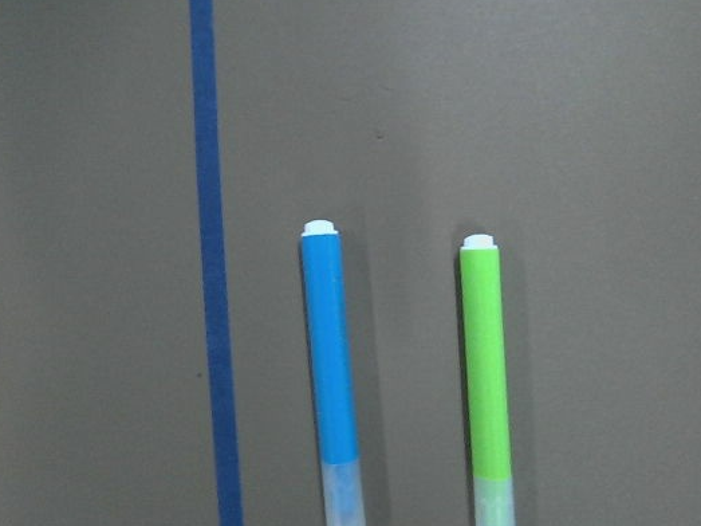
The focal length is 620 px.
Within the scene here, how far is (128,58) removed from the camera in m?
0.270

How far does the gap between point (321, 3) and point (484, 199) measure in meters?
0.110

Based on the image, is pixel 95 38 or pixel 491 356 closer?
pixel 491 356

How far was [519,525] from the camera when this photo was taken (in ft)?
0.835

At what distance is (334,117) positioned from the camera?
0.869ft

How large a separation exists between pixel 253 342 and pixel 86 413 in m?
0.077

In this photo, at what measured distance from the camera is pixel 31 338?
267mm

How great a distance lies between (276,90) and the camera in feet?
0.875

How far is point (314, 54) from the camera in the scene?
26.6 centimetres

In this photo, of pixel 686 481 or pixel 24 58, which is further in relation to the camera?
pixel 24 58

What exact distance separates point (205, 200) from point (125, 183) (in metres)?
0.036

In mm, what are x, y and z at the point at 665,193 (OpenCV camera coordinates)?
(133, -29, 257)

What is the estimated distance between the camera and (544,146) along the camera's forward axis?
0.260 meters

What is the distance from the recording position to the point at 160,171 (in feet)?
0.878

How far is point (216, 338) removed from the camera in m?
0.264

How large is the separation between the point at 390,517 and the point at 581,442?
8.5 centimetres

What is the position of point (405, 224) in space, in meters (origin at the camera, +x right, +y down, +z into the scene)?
(0.023, -0.016, 0.262)

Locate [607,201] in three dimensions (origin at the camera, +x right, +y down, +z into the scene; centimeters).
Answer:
(10.9, -2.6, 25.8)

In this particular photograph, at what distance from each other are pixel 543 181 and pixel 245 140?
0.420ft

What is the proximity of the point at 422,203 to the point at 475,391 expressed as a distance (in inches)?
3.17
